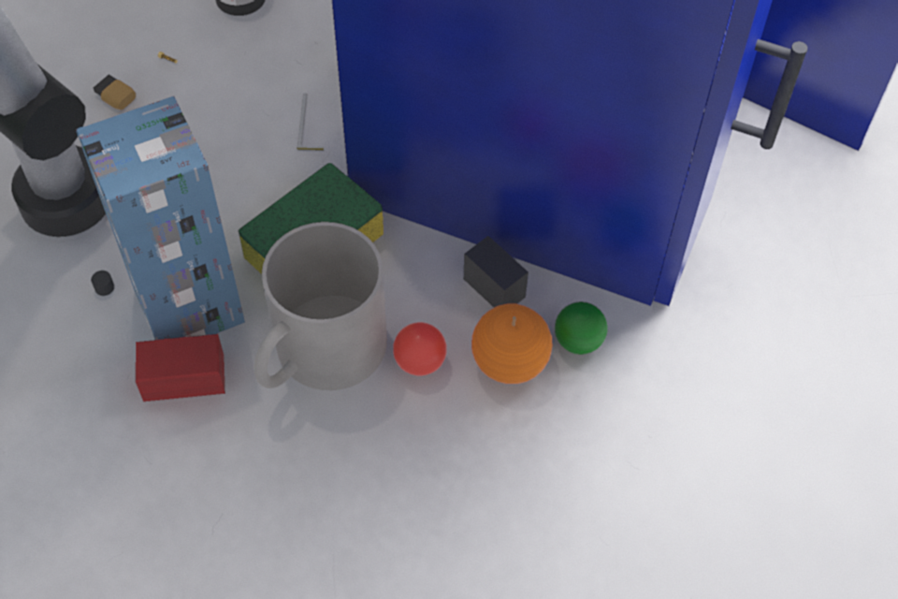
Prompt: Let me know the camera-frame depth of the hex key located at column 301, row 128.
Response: 117.7cm

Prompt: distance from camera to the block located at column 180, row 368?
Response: 100.8cm

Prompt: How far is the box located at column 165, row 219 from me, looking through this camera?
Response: 91.9cm

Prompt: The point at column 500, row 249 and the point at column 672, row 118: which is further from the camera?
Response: The point at column 500, row 249

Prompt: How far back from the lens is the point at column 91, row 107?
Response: 119.3cm

